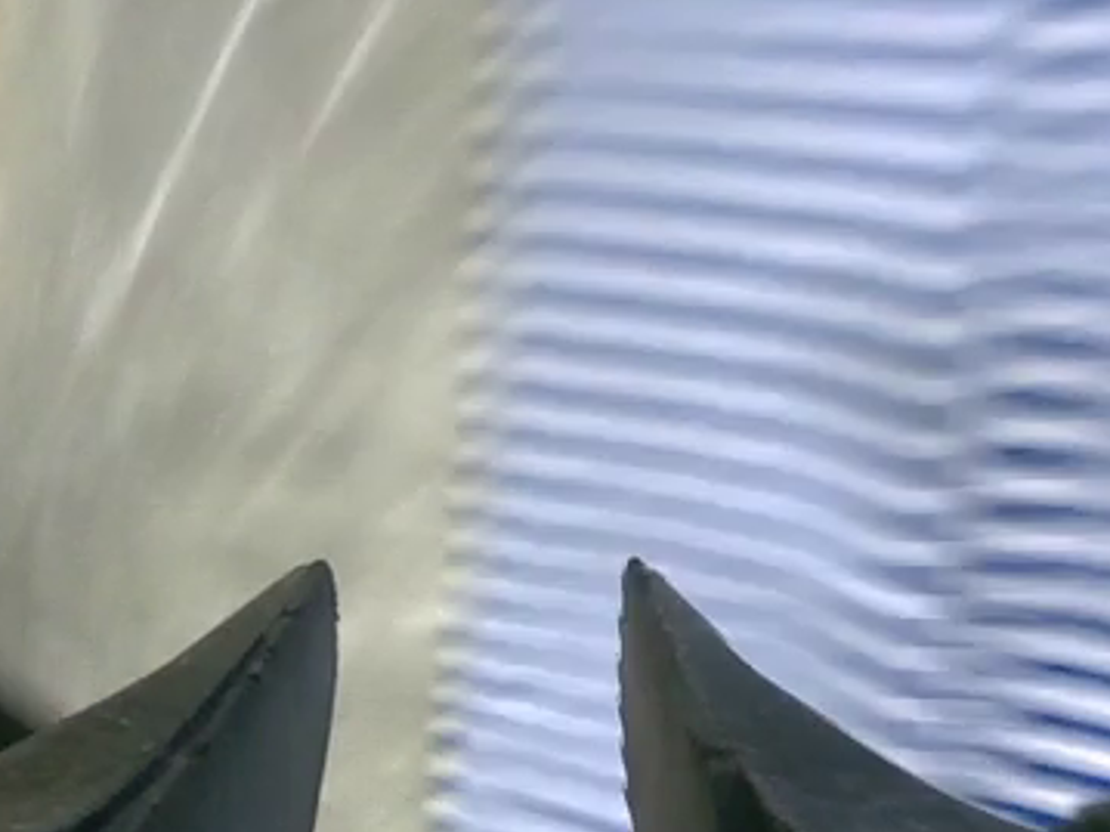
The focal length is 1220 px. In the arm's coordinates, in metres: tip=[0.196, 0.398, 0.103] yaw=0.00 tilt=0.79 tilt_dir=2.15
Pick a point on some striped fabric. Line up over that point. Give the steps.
Striped fabric: at (981, 239)
Going straight down, the gripper lands at: (734, 445)
Offset right in the picture ≈ 0.040 m
Offset up in the picture ≈ 0.040 m
Picture right, in the arm's axes = (cos(yaw), sin(yaw)) = (cos(0.00), sin(0.00)) = (1.000, 0.000)
Picture up, in the arm's axes = (-sin(yaw), cos(yaw)) = (0.000, 1.000)
Move = offset right × picture right + offset up × picture up = 0.040 × (1.000, 0.000) + 0.040 × (0.000, 1.000) = (0.040, 0.040) m
New position = tip + move = (0.196, 0.398) + (0.040, 0.040) = (0.236, 0.438) m
Distance to move = √(0.040² + 0.040²) = 0.057 m
Lined up already (within 0.02 m)? 0.057 ≥ 0.02, so no
